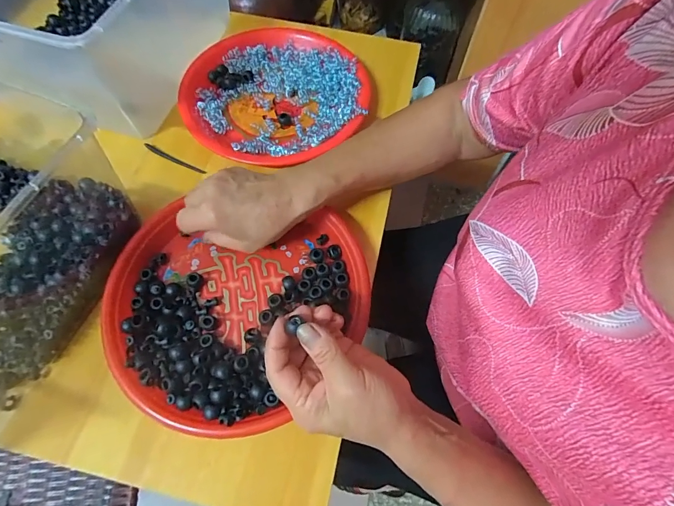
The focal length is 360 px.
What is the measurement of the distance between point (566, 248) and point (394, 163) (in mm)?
177

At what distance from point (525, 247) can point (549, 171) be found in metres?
0.048

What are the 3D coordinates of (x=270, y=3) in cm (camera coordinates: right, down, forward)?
(-19.2, -72.3, 104.5)

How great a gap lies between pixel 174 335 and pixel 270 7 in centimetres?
108.0

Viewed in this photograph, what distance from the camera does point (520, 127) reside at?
0.284 meters

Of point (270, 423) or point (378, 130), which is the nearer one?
point (270, 423)

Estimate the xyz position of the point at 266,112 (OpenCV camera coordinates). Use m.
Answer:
(-0.090, -0.179, 0.460)

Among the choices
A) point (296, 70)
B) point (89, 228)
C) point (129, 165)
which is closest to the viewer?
point (89, 228)

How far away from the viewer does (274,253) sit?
0.377 metres

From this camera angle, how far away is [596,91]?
0.206m

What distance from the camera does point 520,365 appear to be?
216 millimetres

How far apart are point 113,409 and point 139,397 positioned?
1.82 inches

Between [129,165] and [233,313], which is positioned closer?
[233,313]

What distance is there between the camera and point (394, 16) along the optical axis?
4.056ft

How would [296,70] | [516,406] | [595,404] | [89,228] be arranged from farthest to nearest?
1. [296,70]
2. [89,228]
3. [516,406]
4. [595,404]

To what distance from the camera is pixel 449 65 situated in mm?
1050

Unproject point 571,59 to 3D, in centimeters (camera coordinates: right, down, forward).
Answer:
(14.8, -12.2, 22.8)

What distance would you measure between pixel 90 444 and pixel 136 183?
0.265 meters

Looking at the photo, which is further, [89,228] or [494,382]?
[89,228]

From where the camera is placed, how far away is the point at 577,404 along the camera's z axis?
7.42 inches

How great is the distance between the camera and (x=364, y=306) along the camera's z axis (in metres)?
0.328

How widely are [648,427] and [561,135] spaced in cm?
15.9

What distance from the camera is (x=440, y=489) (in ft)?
0.833
